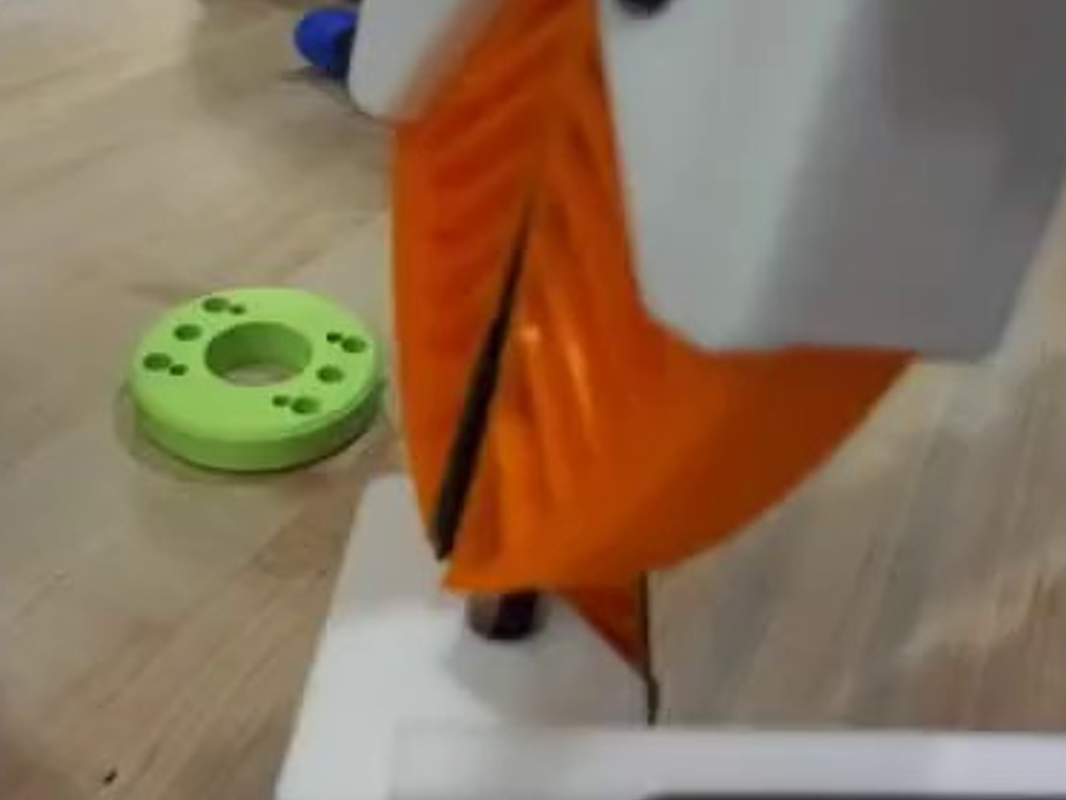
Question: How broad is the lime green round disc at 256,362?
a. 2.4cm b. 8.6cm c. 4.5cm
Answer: b.

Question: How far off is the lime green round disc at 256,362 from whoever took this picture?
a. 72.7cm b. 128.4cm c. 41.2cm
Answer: c.

